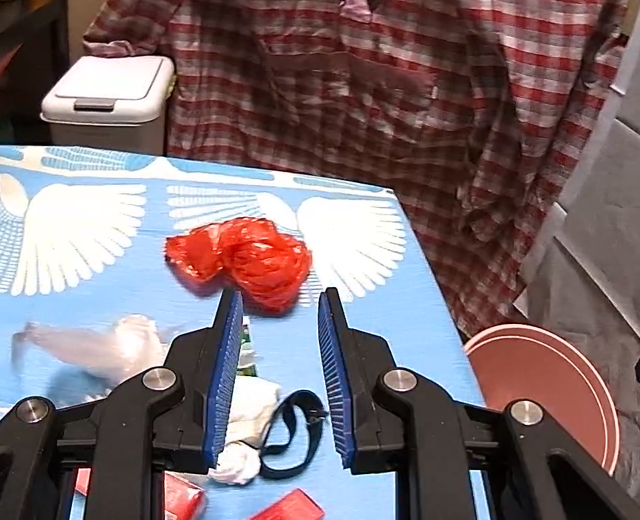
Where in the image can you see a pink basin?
(550, 386)

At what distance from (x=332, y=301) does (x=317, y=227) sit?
0.35 m

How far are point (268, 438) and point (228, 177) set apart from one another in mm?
292

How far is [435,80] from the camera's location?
0.60 meters

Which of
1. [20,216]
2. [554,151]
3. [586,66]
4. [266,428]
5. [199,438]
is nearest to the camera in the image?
[199,438]

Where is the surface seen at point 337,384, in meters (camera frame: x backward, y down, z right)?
(-0.092, 0.028, 0.004)

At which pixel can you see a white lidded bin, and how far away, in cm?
[109, 105], 51.6 cm

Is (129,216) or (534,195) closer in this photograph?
(129,216)

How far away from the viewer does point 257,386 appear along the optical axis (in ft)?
0.94

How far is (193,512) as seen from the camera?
20.2cm

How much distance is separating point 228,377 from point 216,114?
30.01 inches

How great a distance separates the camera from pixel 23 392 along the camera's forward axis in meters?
0.25

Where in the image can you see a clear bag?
[98, 344]

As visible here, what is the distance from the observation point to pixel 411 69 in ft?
1.97

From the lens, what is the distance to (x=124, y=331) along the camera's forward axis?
254 millimetres

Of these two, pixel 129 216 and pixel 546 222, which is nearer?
pixel 129 216

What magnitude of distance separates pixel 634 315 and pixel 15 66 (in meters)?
1.06

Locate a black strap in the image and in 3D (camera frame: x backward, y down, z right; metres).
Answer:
[293, 434], at (-0.295, 0.130, -0.017)

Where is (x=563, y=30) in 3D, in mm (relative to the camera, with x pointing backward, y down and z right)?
(-423, -280, 328)

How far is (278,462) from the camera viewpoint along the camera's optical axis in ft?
0.92

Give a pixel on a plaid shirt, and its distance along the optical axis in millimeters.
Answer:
[386, 36], 593 millimeters

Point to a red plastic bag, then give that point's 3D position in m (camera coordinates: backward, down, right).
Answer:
[246,259], at (-0.339, 0.000, -0.060)

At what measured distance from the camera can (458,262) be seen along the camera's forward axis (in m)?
0.78
